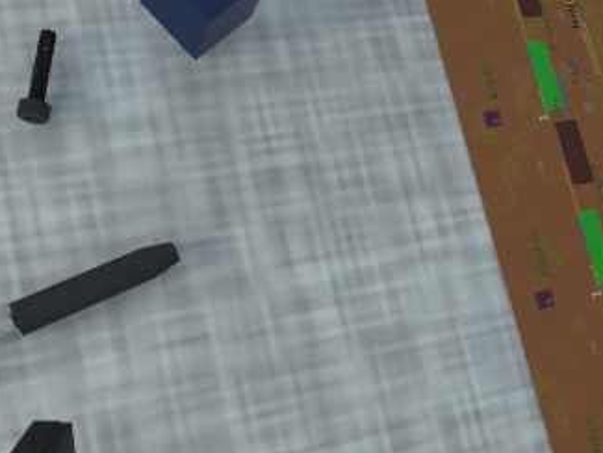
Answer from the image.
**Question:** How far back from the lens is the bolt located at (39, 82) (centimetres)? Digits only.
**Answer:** 20

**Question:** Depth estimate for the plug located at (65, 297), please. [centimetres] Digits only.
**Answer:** 19

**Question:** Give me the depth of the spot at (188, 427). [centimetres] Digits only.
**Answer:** 20

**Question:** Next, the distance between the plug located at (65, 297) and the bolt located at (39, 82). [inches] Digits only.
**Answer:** 2

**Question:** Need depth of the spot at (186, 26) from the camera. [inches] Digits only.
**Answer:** 8

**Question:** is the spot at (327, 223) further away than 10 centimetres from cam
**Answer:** Yes.

